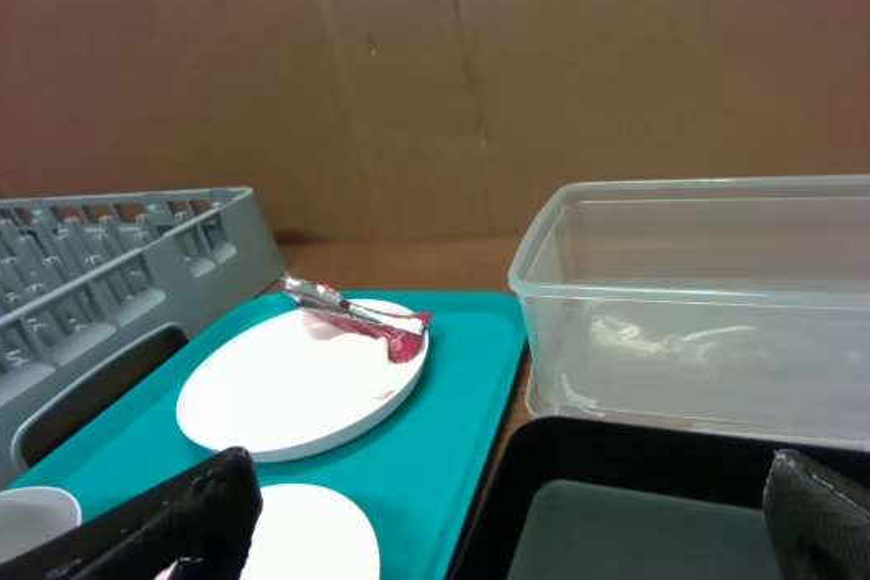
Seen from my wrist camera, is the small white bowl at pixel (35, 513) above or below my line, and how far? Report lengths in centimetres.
16.1 cm down
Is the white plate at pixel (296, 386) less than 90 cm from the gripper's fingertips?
Yes
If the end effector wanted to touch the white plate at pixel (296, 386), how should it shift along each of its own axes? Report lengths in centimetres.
16.8 cm left, 17.3 cm down, 27.0 cm forward
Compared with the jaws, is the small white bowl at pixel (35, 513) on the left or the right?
Left
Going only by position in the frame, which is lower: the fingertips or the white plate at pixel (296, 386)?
The fingertips
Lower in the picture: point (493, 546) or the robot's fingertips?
Point (493, 546)
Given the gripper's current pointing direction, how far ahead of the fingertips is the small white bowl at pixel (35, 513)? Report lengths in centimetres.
Approximately 13.4 cm
